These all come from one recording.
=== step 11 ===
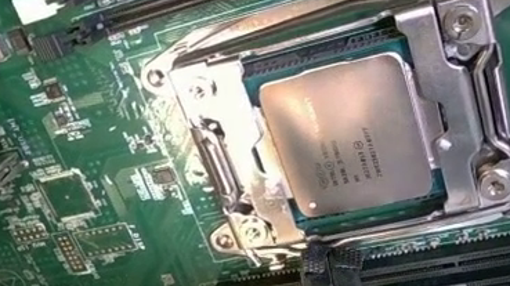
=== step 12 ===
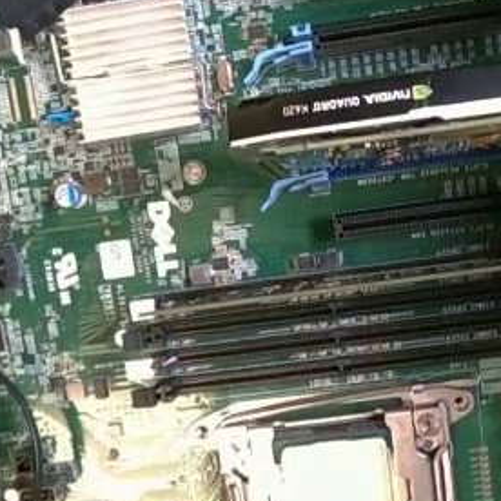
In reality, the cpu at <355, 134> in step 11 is 39 mm wide.
